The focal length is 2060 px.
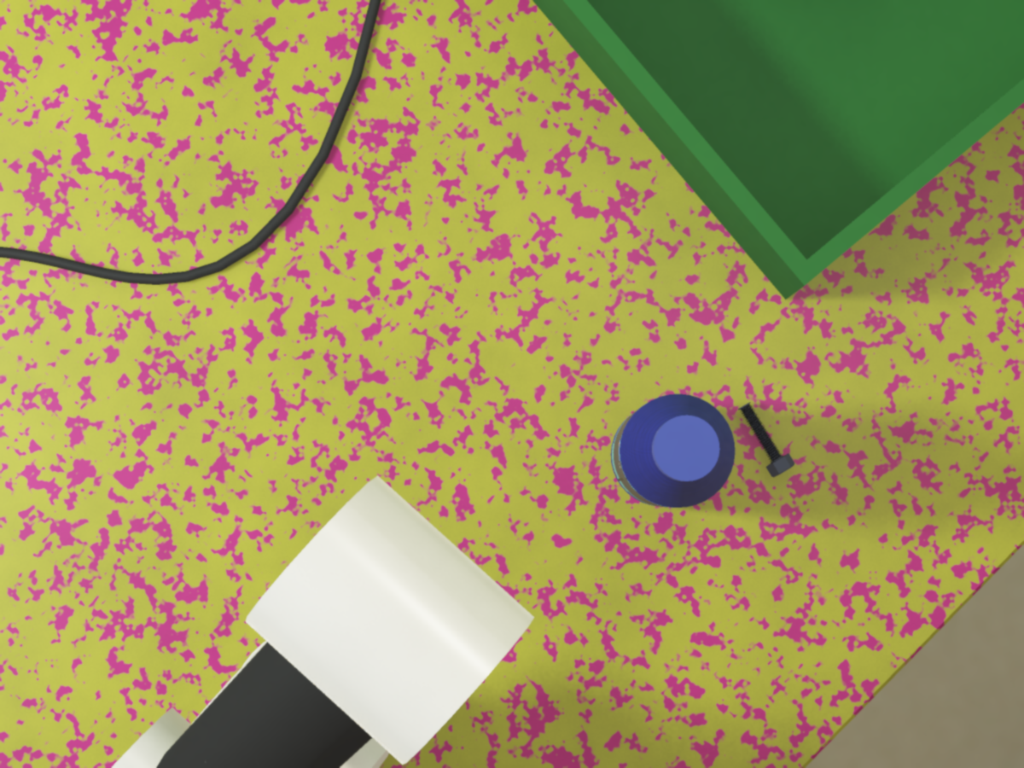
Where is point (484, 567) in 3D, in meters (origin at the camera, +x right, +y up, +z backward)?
(-0.015, -0.098, -1.103)

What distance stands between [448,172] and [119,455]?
0.233 m

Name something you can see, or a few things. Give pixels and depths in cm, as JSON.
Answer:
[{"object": "bottle", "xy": [673, 451], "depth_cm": 93.8}]

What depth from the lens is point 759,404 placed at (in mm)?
1107

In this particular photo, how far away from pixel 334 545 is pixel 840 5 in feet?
1.832

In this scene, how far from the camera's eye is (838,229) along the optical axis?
1109 mm

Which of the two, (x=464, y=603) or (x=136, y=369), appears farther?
(x=136, y=369)

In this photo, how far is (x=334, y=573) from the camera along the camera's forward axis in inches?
26.74

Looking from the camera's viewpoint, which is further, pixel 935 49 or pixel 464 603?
pixel 935 49

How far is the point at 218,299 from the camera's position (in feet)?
3.646

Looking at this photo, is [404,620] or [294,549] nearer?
[404,620]

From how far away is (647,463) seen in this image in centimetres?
96.6

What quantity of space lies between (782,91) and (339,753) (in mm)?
514

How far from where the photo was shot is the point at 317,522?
3.623 feet

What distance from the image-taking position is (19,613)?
1.103 m

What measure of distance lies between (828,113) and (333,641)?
539mm

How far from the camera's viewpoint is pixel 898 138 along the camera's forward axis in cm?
111.1

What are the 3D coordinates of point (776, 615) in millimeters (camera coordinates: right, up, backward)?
(141, -124, -1101)
